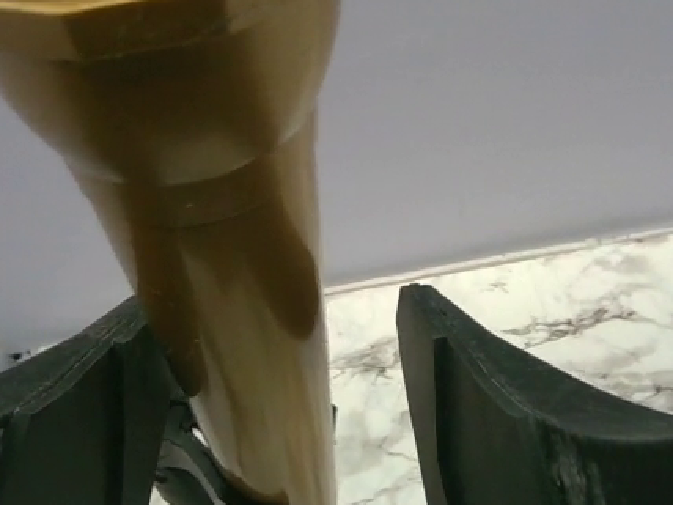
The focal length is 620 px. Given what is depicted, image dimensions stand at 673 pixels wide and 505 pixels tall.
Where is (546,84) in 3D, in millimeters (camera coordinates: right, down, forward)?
(154, -124, 453)

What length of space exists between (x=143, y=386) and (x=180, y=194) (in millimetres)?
57

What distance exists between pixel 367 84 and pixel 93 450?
0.391 m

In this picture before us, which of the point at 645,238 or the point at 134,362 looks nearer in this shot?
the point at 134,362

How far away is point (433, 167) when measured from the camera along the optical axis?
1.670 ft

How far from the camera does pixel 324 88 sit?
1.483ft

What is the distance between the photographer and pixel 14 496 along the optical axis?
0.071m

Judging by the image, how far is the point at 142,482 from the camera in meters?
0.122

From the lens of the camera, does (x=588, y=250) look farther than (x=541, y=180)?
Yes

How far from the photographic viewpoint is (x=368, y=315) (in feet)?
1.877

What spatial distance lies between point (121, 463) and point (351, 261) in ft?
1.587

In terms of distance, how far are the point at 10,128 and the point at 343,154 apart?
10.45 inches

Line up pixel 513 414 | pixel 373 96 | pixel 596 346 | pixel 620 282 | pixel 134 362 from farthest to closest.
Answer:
pixel 620 282 → pixel 596 346 → pixel 373 96 → pixel 134 362 → pixel 513 414

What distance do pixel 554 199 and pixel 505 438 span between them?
0.492m

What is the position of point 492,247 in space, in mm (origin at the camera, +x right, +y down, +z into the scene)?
(144, -5, 577)

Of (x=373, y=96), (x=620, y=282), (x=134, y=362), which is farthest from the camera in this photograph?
(x=620, y=282)

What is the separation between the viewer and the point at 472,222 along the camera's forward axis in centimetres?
55.5

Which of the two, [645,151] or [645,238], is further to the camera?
[645,238]

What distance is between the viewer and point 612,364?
18.90 inches

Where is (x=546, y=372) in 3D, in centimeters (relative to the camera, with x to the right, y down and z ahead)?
(3.1, 1.7, 9.3)

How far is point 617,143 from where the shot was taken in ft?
1.619

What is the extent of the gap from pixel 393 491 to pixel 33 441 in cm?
42.0

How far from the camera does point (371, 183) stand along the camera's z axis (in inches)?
20.46
